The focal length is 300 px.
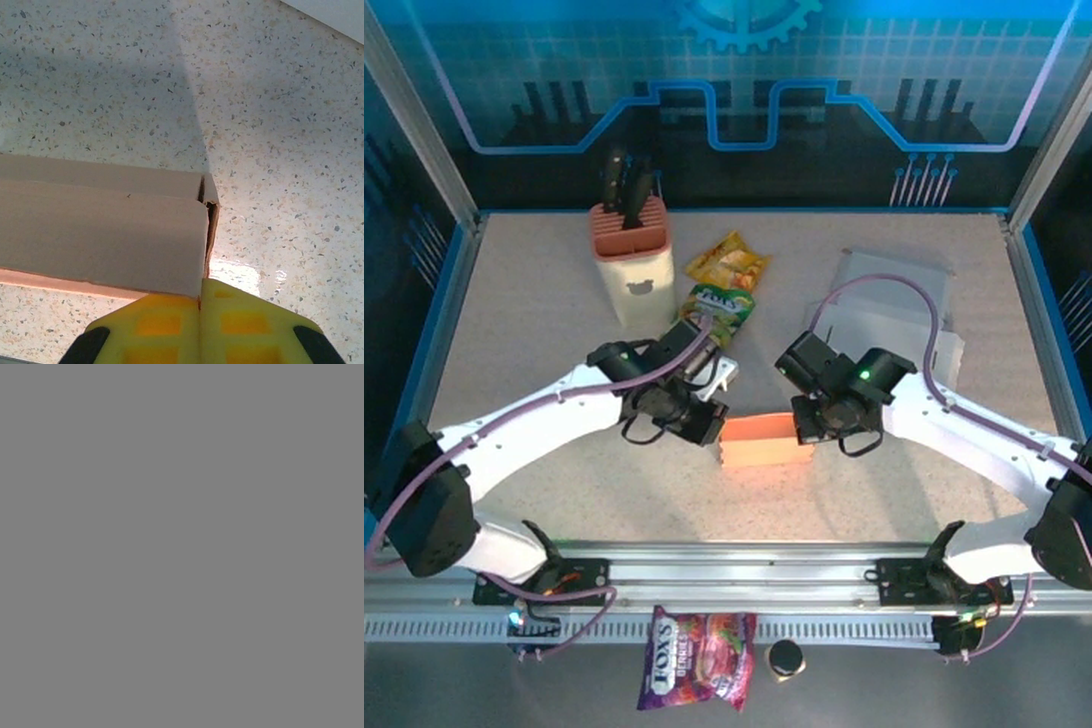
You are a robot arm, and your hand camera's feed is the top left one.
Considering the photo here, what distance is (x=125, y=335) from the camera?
0.200 feet

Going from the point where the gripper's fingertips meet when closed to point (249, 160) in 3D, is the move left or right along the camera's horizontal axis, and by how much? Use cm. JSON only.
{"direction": "right", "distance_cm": 4.0}

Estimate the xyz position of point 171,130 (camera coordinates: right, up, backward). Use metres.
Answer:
(-0.007, 0.035, -0.203)

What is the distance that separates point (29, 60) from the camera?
0.673ft

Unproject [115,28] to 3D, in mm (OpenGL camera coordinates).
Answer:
(-43, 101, -197)

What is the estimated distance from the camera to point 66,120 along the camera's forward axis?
0.683 ft

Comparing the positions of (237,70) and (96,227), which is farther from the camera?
(237,70)

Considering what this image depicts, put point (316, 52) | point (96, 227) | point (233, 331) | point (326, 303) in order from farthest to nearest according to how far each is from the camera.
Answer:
point (326, 303), point (316, 52), point (96, 227), point (233, 331)

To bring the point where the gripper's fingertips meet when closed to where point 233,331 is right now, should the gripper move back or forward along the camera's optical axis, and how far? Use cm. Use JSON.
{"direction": "back", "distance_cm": 2.3}

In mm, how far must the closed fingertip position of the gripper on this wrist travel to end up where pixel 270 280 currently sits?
136

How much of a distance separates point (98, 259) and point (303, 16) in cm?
19.2

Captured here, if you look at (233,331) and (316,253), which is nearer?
(233,331)

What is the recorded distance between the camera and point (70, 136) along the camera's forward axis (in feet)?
0.688

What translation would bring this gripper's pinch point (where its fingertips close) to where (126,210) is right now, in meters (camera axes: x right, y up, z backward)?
(-0.024, 0.026, -0.007)

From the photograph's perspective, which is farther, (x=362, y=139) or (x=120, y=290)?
(x=362, y=139)

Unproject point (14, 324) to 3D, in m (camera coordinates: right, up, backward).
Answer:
(-0.131, -0.111, -0.234)

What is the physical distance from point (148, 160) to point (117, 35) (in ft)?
0.276

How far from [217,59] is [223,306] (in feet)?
0.542

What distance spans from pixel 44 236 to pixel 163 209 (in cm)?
3.7

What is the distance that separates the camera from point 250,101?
7.68 inches

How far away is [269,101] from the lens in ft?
0.636

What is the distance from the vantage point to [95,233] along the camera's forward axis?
0.090 metres

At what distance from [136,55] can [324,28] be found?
123 millimetres

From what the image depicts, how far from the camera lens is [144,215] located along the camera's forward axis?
9.8 cm

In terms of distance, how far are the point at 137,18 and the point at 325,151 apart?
152mm

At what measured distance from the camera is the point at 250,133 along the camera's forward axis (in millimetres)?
198

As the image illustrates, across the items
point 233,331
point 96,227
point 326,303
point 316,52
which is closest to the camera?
point 233,331
